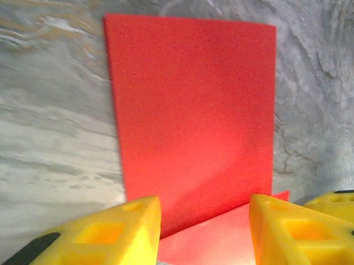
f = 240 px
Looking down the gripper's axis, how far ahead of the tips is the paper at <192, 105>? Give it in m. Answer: 0.039
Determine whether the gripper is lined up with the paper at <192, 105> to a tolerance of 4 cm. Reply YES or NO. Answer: YES
